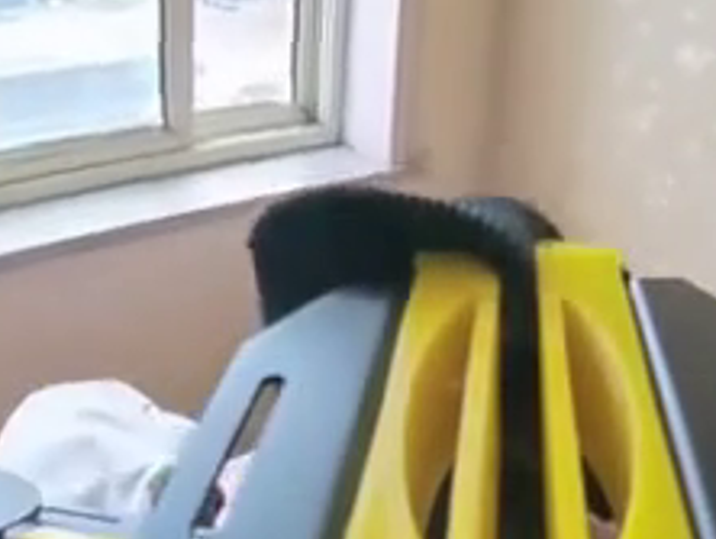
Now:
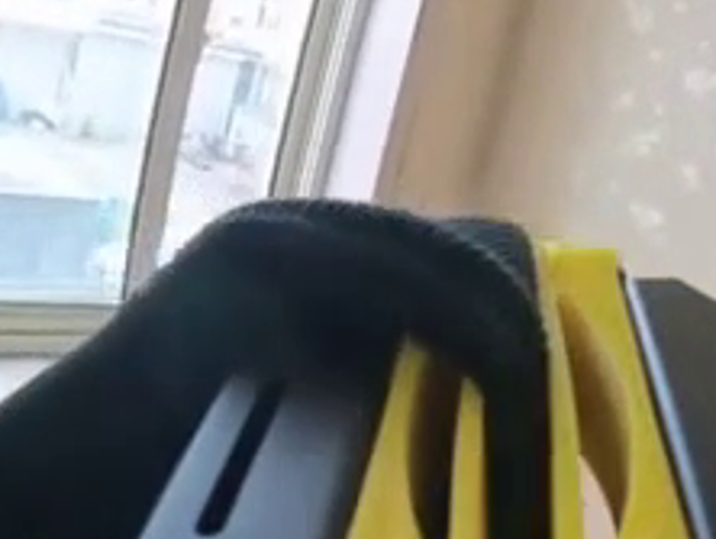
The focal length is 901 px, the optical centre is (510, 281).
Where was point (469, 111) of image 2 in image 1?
out of view
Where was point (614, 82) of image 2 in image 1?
out of view
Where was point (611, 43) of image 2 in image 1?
out of view
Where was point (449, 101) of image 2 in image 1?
out of view
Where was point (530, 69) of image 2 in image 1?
out of view
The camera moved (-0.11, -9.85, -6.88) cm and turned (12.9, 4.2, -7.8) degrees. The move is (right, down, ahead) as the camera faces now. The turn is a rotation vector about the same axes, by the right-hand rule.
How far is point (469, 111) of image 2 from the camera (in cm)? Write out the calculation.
Same point in image 1: out of view, so can't triangulate
Depth by eye ≈ 222.9 cm
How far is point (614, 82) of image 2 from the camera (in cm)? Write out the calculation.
Same point in image 1: out of view, so can't triangulate
Depth by eye ≈ 205.7 cm
